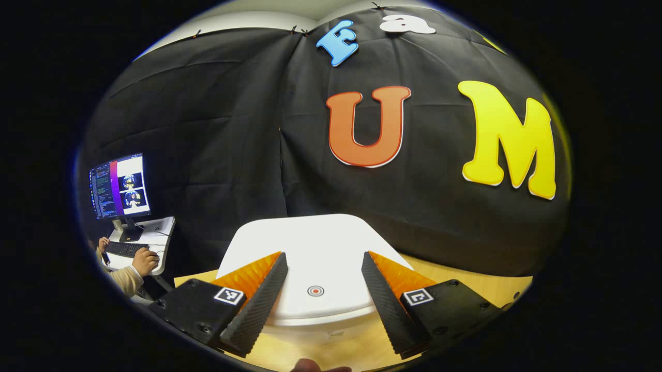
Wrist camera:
How far from the camera would you say pixel [320, 211] is? [cm]
Answer:
67.9 centimeters
How far from the camera would you say pixel [212, 117] is? [cm]
Answer:
52.1 centimeters
How far from the camera would you say pixel [287, 106] is? [cm]
Answer:
66.0 centimeters
